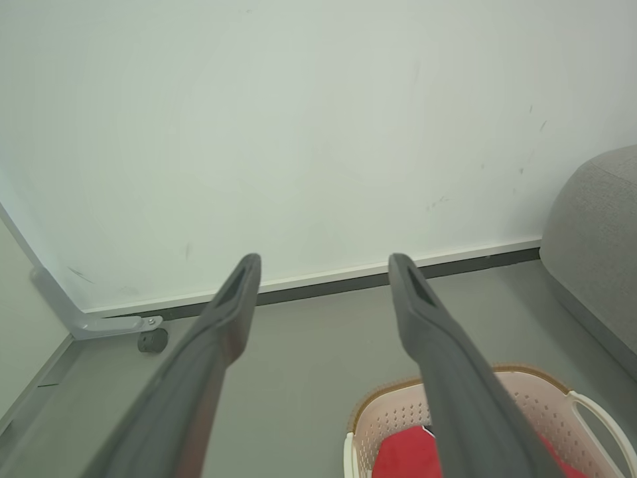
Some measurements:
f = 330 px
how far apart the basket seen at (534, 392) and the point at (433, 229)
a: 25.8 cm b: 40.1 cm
b
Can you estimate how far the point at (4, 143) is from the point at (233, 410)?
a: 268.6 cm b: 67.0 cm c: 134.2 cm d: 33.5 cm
b
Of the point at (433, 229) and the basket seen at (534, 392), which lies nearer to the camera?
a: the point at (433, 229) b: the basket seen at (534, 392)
b
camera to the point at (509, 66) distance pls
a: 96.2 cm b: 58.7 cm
b
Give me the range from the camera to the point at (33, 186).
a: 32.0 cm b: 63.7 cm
b
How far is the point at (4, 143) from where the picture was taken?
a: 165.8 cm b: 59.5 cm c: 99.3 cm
b
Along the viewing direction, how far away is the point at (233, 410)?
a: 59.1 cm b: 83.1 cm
a
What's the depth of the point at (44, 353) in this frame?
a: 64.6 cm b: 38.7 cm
a
